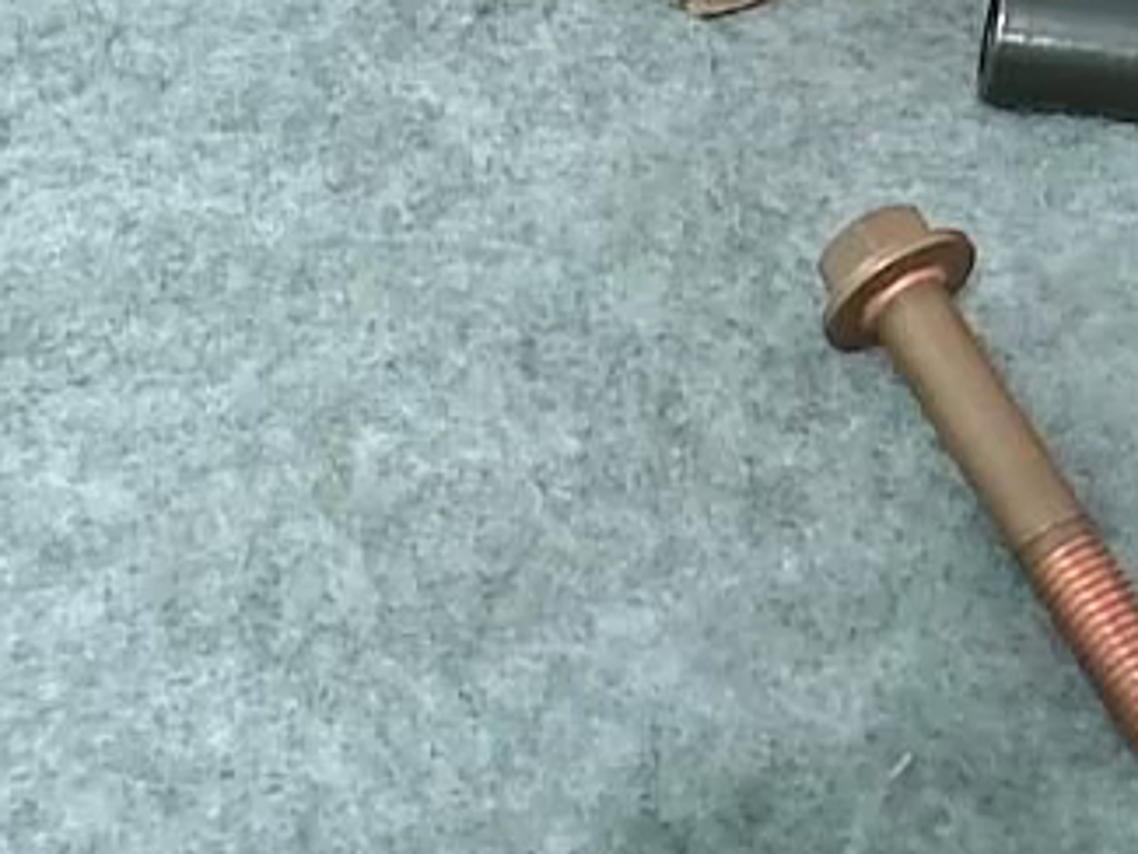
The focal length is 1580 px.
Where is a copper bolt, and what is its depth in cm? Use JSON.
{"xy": [891, 271], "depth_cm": 19.2}
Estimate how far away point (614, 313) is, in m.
0.207
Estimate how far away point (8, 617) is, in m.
0.190
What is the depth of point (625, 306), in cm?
20.7
